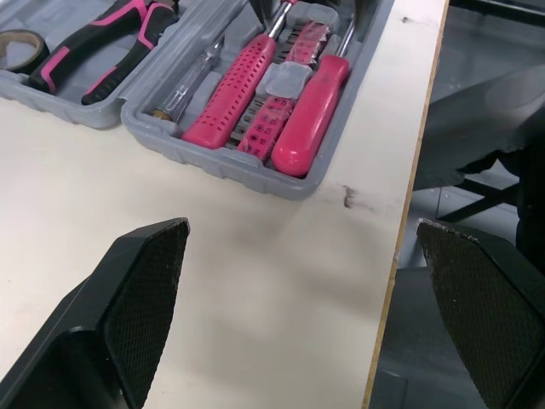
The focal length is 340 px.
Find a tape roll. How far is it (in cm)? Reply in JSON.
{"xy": [21, 36], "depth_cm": 23.1}
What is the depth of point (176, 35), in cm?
22.9
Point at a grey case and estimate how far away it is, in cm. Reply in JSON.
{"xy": [55, 19], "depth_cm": 24.4}
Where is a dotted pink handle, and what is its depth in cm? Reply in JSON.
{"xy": [210, 131], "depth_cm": 19.0}
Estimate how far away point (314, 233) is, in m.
0.181
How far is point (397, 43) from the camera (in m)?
0.263
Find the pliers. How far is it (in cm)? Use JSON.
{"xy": [125, 16], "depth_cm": 23.7}
